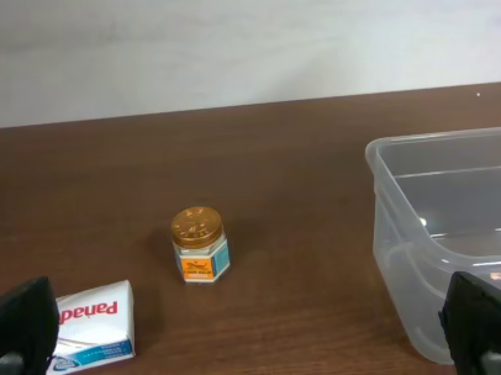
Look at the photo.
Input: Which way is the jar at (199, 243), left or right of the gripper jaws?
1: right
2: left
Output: 2
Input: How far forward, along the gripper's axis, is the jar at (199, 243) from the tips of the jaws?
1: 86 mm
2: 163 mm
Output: 2
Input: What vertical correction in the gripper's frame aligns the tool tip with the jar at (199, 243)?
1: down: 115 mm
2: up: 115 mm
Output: 1
